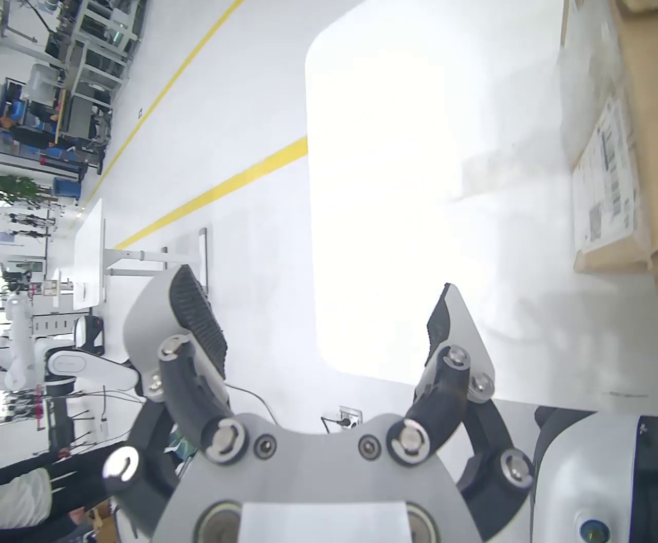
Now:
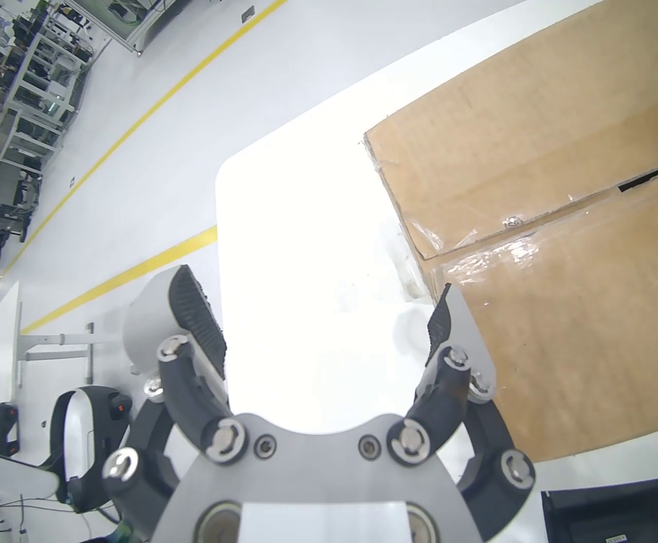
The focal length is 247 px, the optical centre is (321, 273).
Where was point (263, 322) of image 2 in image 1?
[361, 215]
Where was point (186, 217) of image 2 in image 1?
[251, 143]
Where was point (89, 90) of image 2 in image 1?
[151, 16]
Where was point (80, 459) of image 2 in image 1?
hidden
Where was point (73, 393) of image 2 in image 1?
hidden
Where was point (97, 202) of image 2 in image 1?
[165, 132]
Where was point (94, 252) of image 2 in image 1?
[165, 181]
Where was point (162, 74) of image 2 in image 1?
out of view
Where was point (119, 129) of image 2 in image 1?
[182, 53]
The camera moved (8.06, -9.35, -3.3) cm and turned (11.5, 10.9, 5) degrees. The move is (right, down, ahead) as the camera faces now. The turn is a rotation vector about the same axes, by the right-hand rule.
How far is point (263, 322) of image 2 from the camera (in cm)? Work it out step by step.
In image 1: (361, 215)
Lens distortion: small
With the camera's turn undone = (361, 215) rotated by (-11.5, -10.9, -5) degrees = (310, 265)
Shift in y = 265 − 322 = -57 px
Pixels from centre = 265 − 273 = -8 px
Depth = (focal length × move down − pixels from centre × move ahead) / shift = (247 × (-9.35) − (-8) × (-3.3)) / (-57) = (-2309.45 − 26.4) / (-57) = -2335.85 / (-57) = 41.0 cm
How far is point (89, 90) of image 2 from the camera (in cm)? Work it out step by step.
In image 1: (151, 16)
Lens distortion: too large to triangulate
Estimated depth ≈ 303.2 cm
